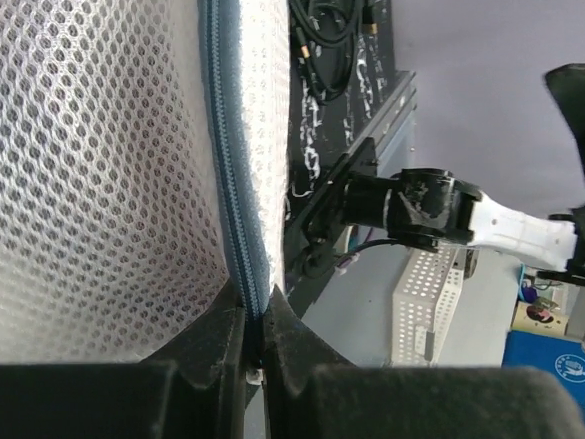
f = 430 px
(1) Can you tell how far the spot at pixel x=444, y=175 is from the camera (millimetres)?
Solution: 467mm
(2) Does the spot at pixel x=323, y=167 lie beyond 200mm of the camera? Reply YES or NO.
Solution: YES
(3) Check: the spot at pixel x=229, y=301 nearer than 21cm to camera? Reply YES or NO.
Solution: YES
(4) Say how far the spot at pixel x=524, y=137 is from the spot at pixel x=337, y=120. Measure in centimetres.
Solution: 36.4cm
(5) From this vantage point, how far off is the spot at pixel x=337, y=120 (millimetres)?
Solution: 512mm
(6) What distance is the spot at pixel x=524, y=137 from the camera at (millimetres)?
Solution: 702mm
